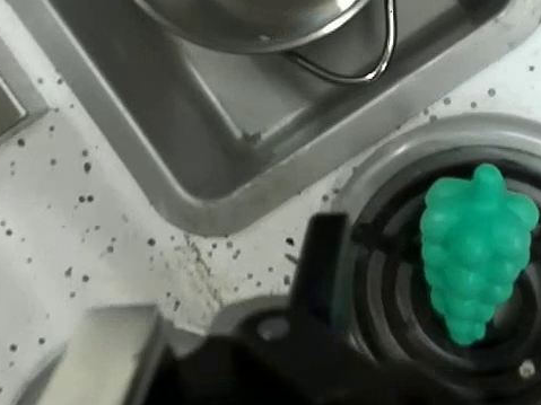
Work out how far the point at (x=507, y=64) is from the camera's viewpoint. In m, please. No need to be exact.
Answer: 0.31m.
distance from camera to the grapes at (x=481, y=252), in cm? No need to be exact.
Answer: 26cm.
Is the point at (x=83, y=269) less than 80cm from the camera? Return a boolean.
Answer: True
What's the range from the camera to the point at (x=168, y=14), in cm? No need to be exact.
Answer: 35cm.
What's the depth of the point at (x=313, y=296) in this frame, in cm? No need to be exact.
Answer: 13cm.
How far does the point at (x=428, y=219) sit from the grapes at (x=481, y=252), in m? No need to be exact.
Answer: 0.02m.
